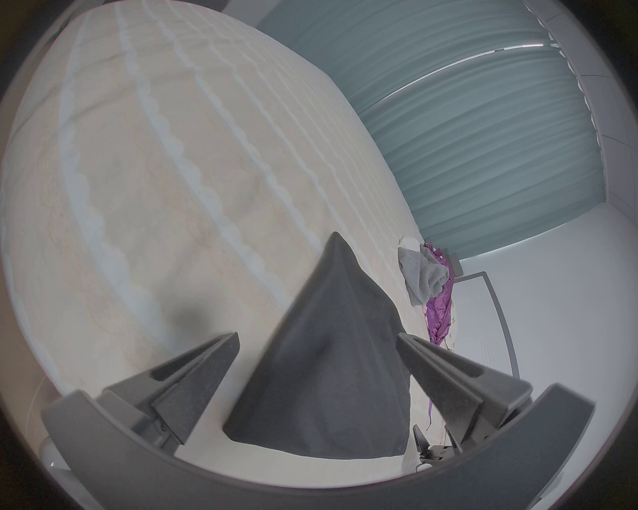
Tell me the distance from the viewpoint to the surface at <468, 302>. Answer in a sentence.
The surface at <468, 302> appears at a camera distance of 105.0 cm.
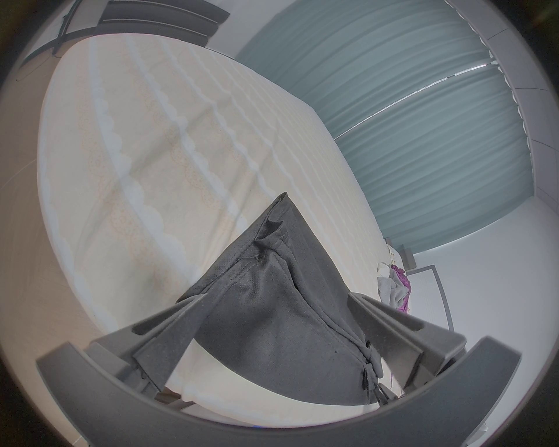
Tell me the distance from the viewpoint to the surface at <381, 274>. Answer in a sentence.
The surface at <381, 274> appears at a camera distance of 57.4 cm.
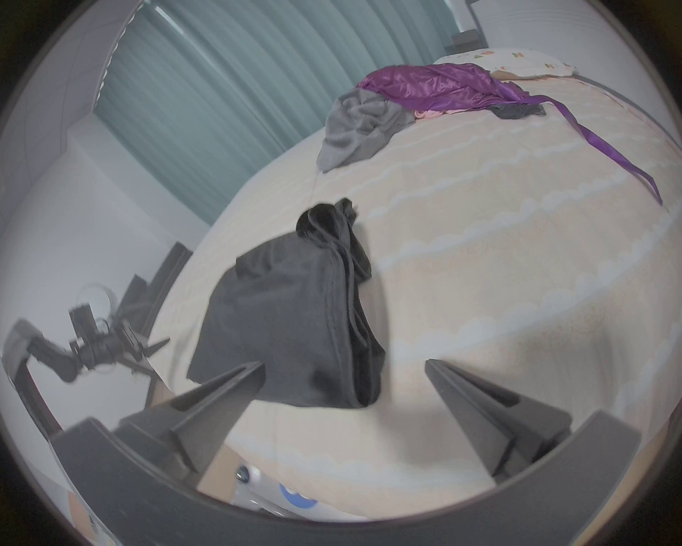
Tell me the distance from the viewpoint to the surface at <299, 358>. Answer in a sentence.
The surface at <299, 358> appears at a camera distance of 13.5 cm.
